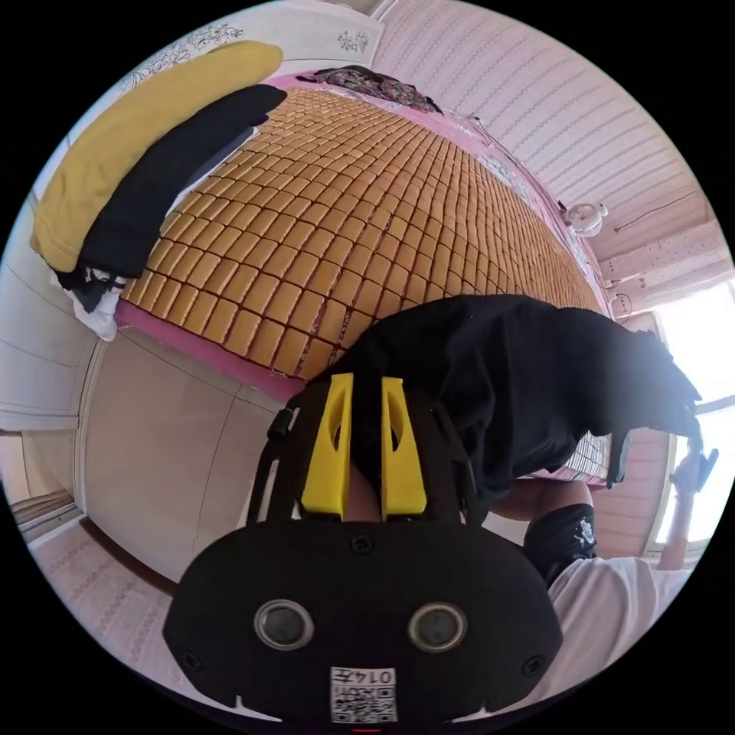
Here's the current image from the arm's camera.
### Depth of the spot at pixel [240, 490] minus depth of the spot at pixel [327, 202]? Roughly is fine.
approx. 30 centimeters

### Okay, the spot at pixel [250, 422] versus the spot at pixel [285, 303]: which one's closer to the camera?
the spot at pixel [285, 303]

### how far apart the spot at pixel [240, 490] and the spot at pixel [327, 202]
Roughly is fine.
approx. 67 centimeters

